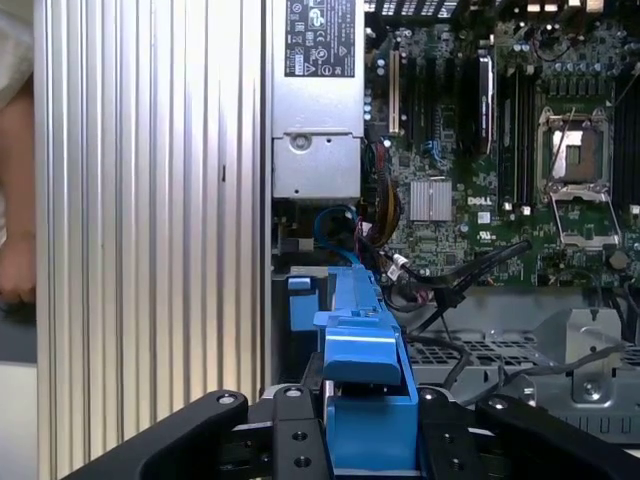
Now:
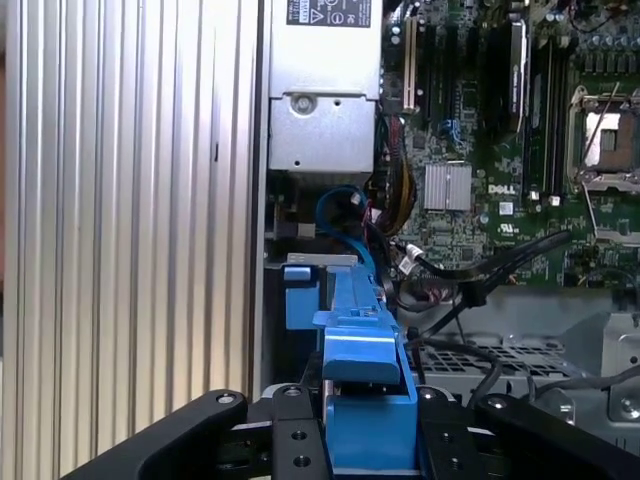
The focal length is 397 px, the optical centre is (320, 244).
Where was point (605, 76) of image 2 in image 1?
[568, 98]
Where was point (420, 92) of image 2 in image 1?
[404, 117]
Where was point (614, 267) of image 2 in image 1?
[581, 268]
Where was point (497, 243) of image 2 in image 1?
[477, 249]
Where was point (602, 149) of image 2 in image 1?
[568, 163]
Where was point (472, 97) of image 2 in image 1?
[451, 119]
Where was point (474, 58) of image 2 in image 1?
[451, 85]
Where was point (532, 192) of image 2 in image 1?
[506, 203]
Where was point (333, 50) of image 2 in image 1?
[324, 97]
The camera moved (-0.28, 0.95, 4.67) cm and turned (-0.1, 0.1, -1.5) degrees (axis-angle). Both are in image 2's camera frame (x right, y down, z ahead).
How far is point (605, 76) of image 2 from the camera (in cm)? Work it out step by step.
Same point in image 1: (568, 98)
Lens distortion: small
Without the rotation = (568, 98) rotated by (0.1, -0.1, 1.5) degrees = (571, 104)
Parallax in x = 571 - 605 = -34 px
Pixels from centre = 571 - 320 = 251 px
Depth = (focal length * move right - pixels from centre * move ahead) / parallax = (397 * (-0.28) - 251 * 4.67) / (-34) = (-111.16 - 1172.17) / (-34) = -1283.33 / (-34) = 37.7 cm
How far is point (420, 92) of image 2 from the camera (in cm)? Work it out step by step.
Same point in image 1: (404, 117)
Lens distortion: small
Without the rotation = (404, 117) rotated by (0.1, -0.1, 1.5) degrees = (407, 119)
Parallax in y = 119 - 92 = 27 px
Pixels from centre = 119 - 244 = -125 px
Depth = (focal length * move down - pixels from centre * move ahead) / parallax = (397 * 0.95 - (-125) * 4.67) / 27 = (377.15 - (-583.75)) / 27 = 960.9 / 27 = 35.6 cm
